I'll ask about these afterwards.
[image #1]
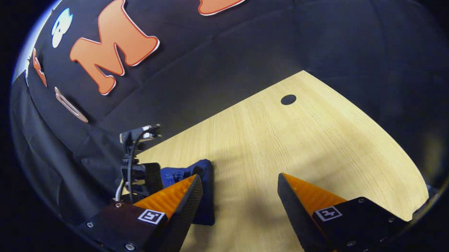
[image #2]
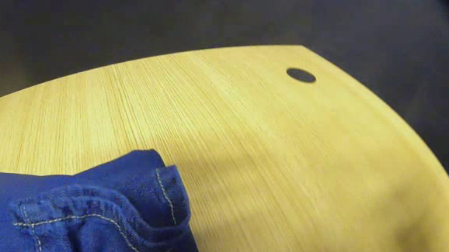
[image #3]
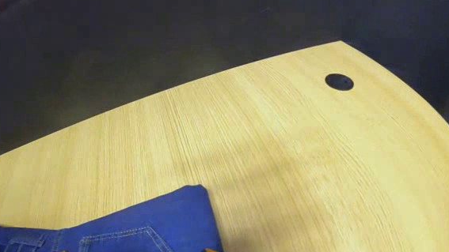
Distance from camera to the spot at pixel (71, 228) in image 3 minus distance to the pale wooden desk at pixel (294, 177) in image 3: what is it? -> -7.8 centimetres
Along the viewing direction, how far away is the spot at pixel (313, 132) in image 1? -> 32.8 centimetres
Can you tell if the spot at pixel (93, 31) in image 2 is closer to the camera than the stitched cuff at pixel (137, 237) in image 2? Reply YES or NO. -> NO
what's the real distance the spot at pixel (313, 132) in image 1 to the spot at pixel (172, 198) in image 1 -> 34.0 centimetres
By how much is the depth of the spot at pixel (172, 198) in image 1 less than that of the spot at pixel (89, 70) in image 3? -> 27.2 centimetres
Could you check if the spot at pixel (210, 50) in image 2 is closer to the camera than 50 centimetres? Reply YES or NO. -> YES
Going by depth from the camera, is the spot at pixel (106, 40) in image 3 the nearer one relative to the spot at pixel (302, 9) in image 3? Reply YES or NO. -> YES
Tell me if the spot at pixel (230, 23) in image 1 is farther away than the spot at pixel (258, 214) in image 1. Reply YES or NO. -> YES
